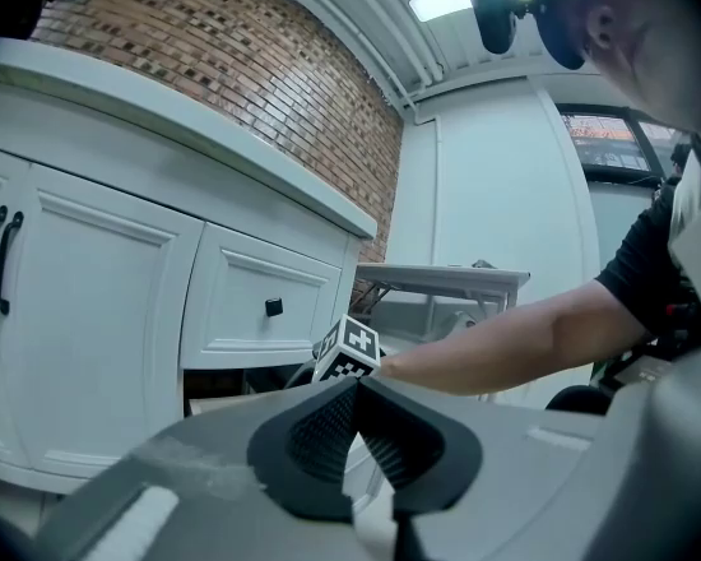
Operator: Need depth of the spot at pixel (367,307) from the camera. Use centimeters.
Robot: 114.1 centimeters
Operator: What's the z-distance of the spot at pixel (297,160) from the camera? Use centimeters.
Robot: 79.9 centimeters
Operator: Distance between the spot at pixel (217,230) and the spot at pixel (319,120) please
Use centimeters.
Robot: 98.9 centimeters
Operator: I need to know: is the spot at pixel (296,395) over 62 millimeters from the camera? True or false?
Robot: True
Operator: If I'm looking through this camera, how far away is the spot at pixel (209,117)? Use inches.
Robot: 7.1 inches
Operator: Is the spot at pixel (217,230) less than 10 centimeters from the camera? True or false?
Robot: False
